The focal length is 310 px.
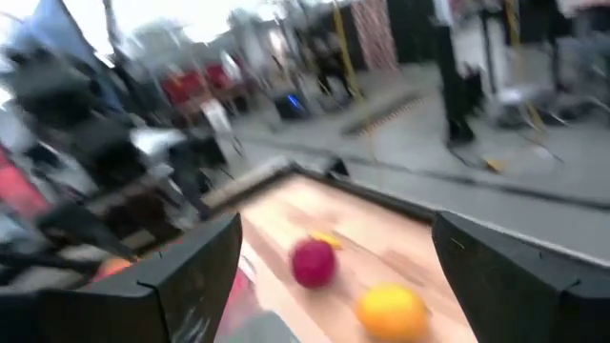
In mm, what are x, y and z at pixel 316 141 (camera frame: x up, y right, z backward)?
(426, 111, -3867)

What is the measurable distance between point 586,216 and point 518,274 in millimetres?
1952

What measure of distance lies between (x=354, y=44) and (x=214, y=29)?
8.290ft

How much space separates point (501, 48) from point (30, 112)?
3.69 meters

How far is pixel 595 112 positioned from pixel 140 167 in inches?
125.81

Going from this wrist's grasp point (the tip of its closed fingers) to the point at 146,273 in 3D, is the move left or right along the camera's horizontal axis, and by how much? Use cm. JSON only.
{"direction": "left", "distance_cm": 4.4}

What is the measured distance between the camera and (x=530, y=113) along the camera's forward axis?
267.9 cm

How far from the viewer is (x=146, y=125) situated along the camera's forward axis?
1424 mm

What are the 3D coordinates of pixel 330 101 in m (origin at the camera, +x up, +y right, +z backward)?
(1.217, 0.365, -5.072)

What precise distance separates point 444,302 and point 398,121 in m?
3.66

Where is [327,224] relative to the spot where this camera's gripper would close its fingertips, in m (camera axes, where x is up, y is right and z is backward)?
(-0.072, 0.026, -0.467)

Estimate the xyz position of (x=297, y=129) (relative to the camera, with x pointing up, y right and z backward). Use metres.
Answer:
(0.697, -0.152, -4.636)

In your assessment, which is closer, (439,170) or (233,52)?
(439,170)

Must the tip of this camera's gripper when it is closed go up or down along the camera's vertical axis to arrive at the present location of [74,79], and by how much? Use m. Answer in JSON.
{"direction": "up", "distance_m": 0.116}

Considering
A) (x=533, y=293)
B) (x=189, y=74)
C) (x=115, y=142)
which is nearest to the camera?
(x=533, y=293)

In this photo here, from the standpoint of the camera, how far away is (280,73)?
492.1cm

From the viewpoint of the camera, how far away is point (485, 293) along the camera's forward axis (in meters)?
0.08

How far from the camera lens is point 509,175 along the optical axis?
2.02 metres

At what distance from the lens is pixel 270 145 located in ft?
14.34

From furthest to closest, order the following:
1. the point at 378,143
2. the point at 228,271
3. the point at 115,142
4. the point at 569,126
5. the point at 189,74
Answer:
the point at 189,74 > the point at 378,143 > the point at 569,126 > the point at 115,142 > the point at 228,271

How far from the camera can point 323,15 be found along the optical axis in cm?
470.9

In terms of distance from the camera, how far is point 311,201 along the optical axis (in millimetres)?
683

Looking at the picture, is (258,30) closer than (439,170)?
No

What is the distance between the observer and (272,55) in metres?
4.80

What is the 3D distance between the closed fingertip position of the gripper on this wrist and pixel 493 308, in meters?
0.05

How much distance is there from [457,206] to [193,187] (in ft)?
6.19

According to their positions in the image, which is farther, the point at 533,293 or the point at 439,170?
the point at 439,170
